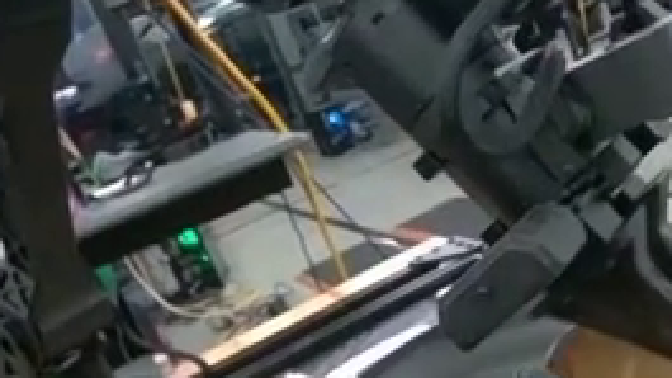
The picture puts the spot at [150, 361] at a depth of 31.3 in.
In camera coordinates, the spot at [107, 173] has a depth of 57.0 in.
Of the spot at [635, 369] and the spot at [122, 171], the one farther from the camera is the spot at [122, 171].
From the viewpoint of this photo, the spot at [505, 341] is 22.2 in away.
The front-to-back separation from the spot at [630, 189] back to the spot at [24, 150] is 10.4 in.
